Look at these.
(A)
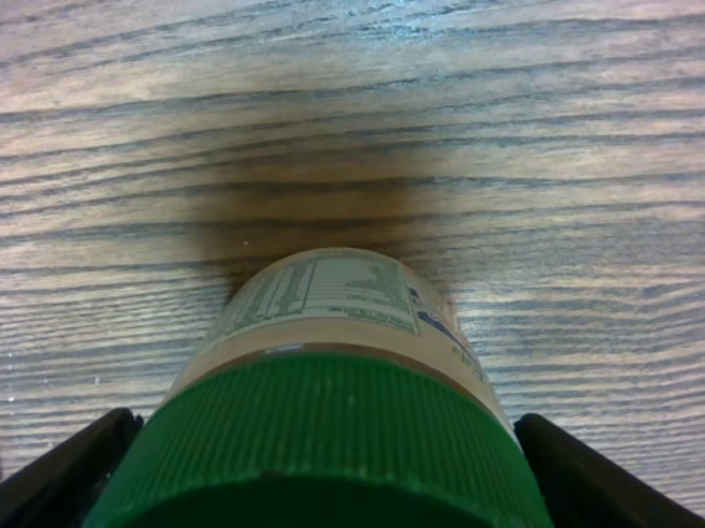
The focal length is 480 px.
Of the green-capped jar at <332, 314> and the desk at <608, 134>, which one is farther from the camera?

The desk.

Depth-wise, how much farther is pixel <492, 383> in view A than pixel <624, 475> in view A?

6.8 centimeters.

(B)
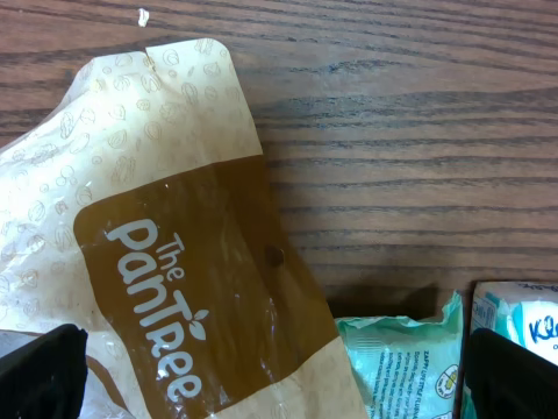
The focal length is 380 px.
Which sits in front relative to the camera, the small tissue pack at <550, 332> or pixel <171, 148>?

Pixel <171, 148>.

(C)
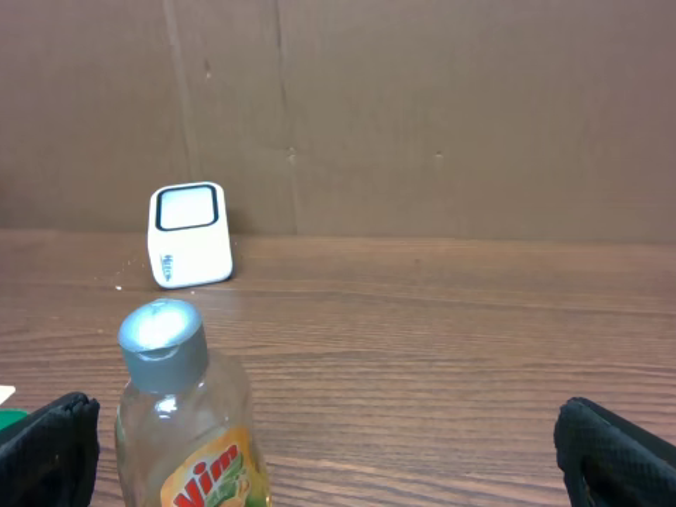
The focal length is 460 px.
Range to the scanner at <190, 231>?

51.7 centimeters.

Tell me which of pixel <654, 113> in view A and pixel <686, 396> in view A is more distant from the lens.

Pixel <686, 396> in view A.

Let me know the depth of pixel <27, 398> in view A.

13.8 centimeters.

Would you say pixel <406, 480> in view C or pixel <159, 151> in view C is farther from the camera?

Pixel <159, 151> in view C.

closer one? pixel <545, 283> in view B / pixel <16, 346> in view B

Pixel <16, 346> in view B.

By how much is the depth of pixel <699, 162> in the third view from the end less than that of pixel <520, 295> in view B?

2.3 centimeters.

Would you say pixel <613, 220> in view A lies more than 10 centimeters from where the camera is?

Yes.

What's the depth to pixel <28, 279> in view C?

57.0 centimeters.

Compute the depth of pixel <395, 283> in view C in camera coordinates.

51.8 centimeters.

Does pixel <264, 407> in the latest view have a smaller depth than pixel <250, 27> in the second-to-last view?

No.

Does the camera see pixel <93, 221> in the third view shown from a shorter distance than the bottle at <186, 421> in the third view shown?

No.

